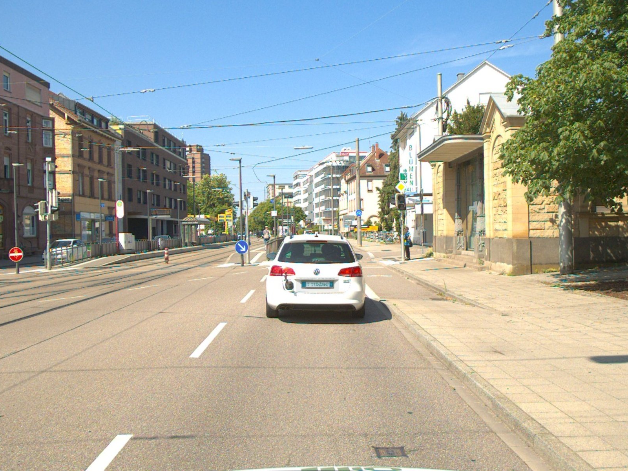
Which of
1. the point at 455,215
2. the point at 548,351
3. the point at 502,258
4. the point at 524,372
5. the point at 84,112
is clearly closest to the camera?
the point at 524,372

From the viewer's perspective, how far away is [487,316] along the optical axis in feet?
35.5

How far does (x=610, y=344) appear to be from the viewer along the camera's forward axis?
7.79 metres

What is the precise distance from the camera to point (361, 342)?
350 inches

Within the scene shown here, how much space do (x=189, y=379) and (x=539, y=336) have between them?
187 inches

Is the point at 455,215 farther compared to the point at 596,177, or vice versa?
the point at 455,215

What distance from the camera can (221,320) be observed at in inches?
433

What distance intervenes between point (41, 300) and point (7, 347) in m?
7.26

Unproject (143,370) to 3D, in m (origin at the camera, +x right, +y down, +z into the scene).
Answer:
(-1.93, 1.46, 7.19)

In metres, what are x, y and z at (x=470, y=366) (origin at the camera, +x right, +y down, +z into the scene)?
(1.69, 1.35, 6.86)

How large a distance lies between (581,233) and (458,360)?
45.2ft

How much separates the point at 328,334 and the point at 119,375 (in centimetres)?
372

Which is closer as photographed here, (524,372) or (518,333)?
(524,372)

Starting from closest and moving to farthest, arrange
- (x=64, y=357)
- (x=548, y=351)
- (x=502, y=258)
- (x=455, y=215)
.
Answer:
(x=548, y=351)
(x=64, y=357)
(x=502, y=258)
(x=455, y=215)

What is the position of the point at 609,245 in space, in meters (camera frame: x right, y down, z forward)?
(9.00, 0.29, 19.23)

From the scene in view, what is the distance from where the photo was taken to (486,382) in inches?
242

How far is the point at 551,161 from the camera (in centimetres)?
1304

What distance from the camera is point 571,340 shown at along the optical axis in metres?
8.21

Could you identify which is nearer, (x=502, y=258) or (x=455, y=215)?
(x=502, y=258)

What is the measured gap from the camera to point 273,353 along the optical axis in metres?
7.96

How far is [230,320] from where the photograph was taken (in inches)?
433

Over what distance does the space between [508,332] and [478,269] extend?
41.2 ft

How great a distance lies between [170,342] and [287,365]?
231cm
